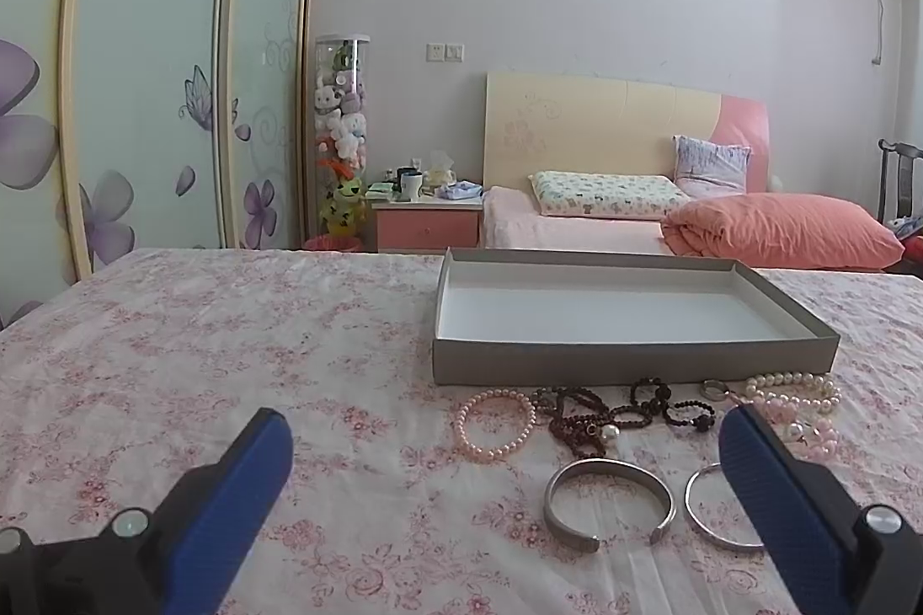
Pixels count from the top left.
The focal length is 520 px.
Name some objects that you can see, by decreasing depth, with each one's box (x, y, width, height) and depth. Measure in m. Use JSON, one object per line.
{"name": "white patterned pillow", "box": [673, 135, 78, 64], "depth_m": 2.306}
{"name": "pink nightstand", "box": [366, 197, 117, 57], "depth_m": 2.139}
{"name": "white patterned pillow", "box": [531, 171, 159, 49], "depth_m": 2.051}
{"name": "coral pink pillow", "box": [663, 193, 241, 77], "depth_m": 1.318}
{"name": "gray rectangular tray", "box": [432, 249, 408, 137], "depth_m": 0.449}
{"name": "thin silver bangle", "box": [543, 458, 132, 95], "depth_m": 0.257}

